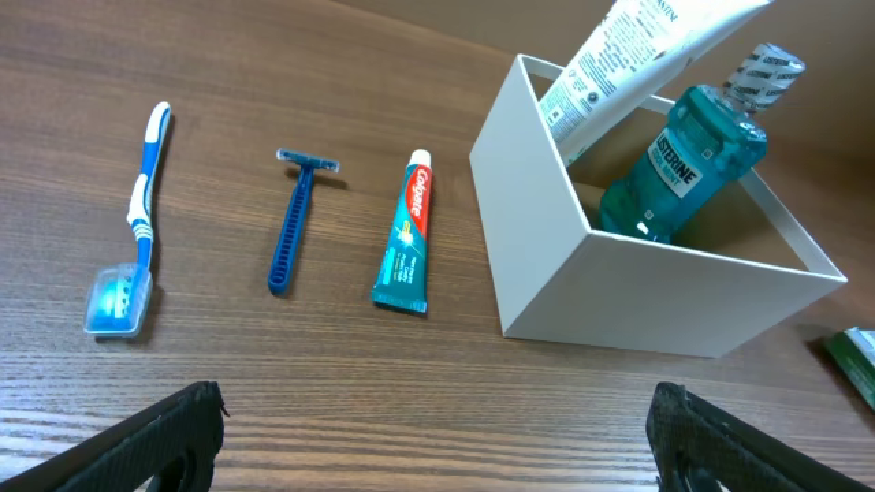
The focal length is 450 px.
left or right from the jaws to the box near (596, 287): right
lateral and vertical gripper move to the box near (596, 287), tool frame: right 9 centimetres, then down 6 centimetres
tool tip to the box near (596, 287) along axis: 14 centimetres
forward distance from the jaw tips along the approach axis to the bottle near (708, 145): 24 centimetres
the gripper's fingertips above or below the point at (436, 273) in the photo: below
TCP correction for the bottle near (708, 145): right 19 centimetres, then up 0 centimetres
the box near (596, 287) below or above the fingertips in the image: above
